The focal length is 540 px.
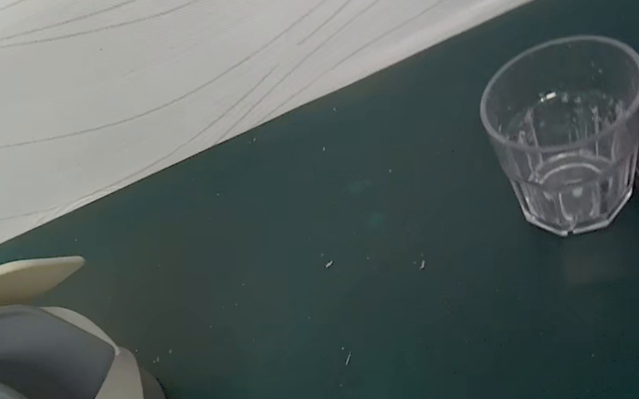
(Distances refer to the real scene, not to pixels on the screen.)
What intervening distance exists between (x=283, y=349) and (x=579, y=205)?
22.3 cm

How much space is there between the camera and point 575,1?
1.728ft

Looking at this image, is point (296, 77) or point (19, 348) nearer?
point (19, 348)

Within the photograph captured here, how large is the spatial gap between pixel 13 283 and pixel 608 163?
1.277 ft

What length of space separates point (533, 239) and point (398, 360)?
4.77 inches

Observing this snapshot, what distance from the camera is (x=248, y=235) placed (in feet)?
1.672

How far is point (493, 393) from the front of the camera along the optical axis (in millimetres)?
337

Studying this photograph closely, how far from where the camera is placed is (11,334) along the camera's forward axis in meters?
0.315

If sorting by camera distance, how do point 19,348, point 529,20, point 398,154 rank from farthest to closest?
point 529,20
point 398,154
point 19,348

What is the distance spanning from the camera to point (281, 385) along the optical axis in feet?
1.300

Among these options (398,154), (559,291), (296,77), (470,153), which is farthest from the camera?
(296,77)

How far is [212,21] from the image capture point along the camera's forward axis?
1.820 feet

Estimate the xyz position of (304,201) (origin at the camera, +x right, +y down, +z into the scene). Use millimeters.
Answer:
(-15, 3, 507)

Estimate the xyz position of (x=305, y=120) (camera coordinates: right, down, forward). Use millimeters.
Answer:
(-17, -75, 581)

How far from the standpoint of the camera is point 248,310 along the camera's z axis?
1.487ft

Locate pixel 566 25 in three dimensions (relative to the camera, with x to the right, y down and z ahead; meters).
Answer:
(0.209, -0.137, 0.512)

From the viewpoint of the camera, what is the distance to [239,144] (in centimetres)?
60.8

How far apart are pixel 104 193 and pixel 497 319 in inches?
20.45

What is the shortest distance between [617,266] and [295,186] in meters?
0.271

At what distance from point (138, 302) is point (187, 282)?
5.8 centimetres

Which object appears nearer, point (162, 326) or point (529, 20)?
point (162, 326)

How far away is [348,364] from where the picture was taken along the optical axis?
0.386 metres

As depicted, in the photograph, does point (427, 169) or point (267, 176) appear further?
point (267, 176)
